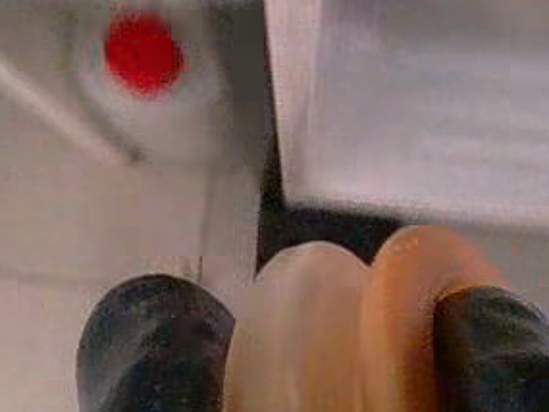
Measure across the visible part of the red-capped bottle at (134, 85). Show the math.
Physical size ≈ 9.8 cm
Opposite edges: (79, 85), (224, 85)
Size in the image = 224 - 79 = 145 px
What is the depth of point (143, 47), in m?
0.47
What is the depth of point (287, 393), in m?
0.08
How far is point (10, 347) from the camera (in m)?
0.70
